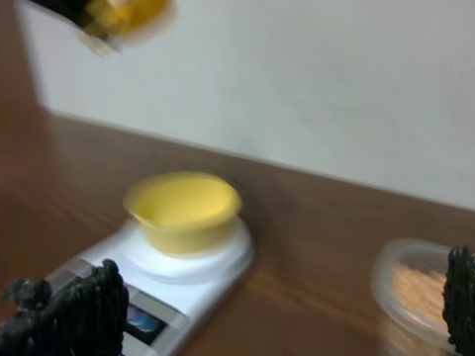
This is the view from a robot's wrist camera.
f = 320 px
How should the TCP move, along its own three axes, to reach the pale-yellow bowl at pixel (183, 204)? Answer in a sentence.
Move 125 mm to the left, 135 mm down and 292 mm forward.
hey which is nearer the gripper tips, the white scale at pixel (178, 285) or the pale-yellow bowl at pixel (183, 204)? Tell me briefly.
Should be the white scale.
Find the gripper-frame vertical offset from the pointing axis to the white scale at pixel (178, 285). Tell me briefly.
Go 170 mm down.
